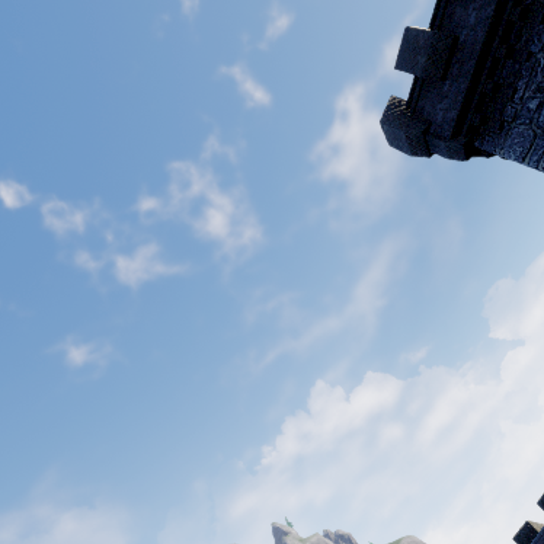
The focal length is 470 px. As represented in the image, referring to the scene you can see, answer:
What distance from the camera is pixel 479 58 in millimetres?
13618

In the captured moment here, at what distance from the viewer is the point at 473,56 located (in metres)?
13.8

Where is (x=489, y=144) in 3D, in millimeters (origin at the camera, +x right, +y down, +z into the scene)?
(6893, -4106, 14497)

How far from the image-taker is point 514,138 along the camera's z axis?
13.8 metres

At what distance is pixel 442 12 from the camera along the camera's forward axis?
557 inches

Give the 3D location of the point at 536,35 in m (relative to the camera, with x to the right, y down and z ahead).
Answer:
(7.43, -6.70, 12.69)

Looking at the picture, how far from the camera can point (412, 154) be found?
16658 mm

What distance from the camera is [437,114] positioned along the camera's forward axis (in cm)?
1516

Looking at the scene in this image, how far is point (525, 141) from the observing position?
1355 centimetres

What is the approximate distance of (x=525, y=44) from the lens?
12958 mm

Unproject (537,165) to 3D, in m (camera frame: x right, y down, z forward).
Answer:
(7.80, -3.22, 13.50)

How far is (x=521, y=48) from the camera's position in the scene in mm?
13079
